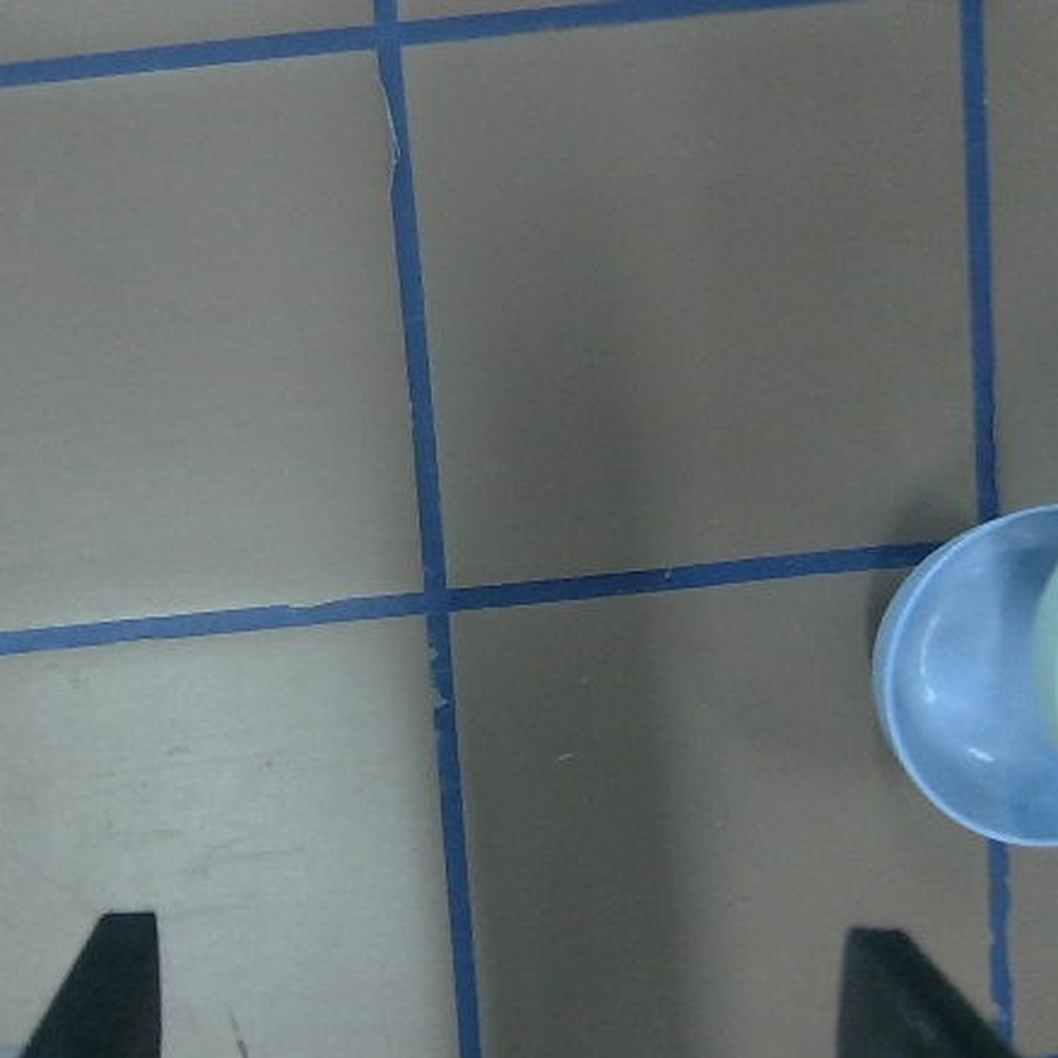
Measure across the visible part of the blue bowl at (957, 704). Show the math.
Real size ≈ 12.8 cm
Opposite edges: (982, 527), (999, 840)
Apparent size = √((999 - 982)² + (840 - 527)²) = 313 px
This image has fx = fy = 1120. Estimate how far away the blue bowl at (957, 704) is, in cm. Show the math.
Distance from the camera = focal length · real size / apparent size = 1120 · 12.8 / 313 = 45.8 cm
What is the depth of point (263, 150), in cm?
47.5
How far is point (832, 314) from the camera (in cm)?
47.9
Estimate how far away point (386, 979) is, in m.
0.51
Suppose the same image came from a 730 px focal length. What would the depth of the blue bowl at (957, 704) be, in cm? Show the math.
Distance from the camera = focal length · real size / apparent size = 730 · 12.8 / 313 = 29.9 cm
